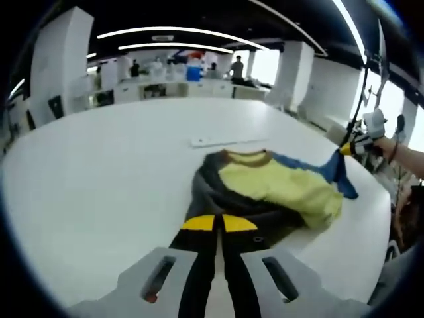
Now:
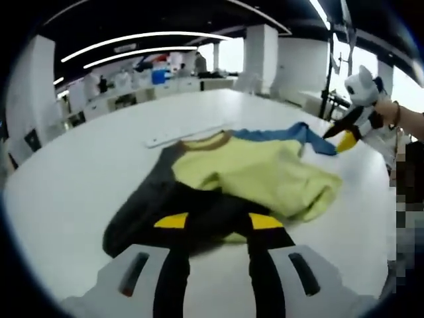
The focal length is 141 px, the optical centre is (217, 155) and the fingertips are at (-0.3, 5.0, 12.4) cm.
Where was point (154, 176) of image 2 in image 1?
[201, 179]
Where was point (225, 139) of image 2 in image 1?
[266, 159]
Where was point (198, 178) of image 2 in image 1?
[242, 190]
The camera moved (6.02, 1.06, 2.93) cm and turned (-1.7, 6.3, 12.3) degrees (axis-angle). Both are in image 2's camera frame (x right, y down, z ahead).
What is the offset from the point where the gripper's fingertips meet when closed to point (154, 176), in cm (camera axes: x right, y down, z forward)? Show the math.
In image 1: (201, 179)
Lens distortion: too large to triangulate
Depth by eye ≈ 21.1 cm
Right of the camera ≈ -10.1 cm
Down from the camera ≈ 3.4 cm
Offset = (right, down, depth) - fingertips = (-10.1, 3.4, 21.1) - (-0.3, 5.0, 12.4) = (-9.8, -1.6, 8.7) cm
Would closing now pinch that exact spot? no
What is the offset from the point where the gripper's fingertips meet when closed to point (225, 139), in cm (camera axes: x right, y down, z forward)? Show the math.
In image 1: (266, 159)
Lens distortion: too large to triangulate
Depth by eye ≈ 32.9 cm
Right of the camera = (x - centre x) × depth / focal length = (225 - 217) × 32.9 / 141 = 1.9 cm
Down from the camera = (y - centre y) × depth / focal length = (139 - 155) × 32.9 / 141 = -3.7 cm
Offset = (right, down, depth) - fingertips = (1.9, -3.7, 32.9) - (-0.3, 5.0, 12.4) = (2.2, -8.7, 20.5) cm
Would closing now pinch that exact spot? no
